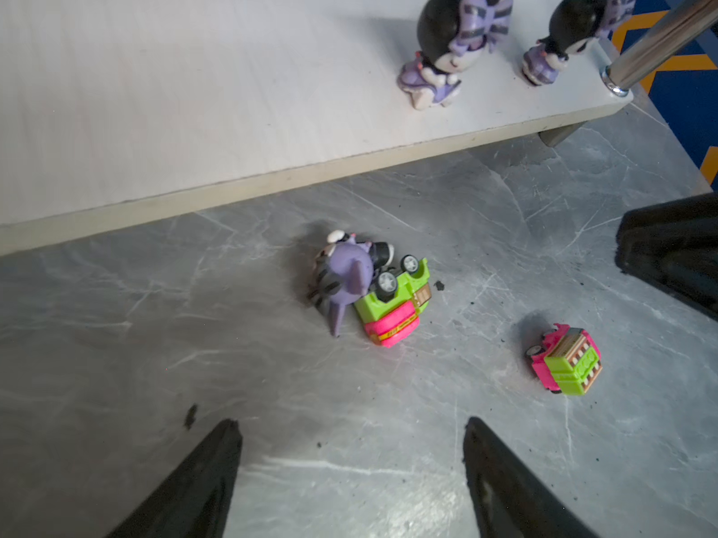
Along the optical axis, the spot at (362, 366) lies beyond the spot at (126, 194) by 7.7 centimeters.
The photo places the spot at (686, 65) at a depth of 46.8 centimeters.
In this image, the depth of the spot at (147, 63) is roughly 12.3 centimeters.
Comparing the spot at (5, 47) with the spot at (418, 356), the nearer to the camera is the spot at (5, 47).
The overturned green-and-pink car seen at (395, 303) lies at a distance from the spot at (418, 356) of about 4.4 centimeters.
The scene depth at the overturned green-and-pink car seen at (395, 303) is 17.6 centimeters.
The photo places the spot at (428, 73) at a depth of 15.7 centimeters.
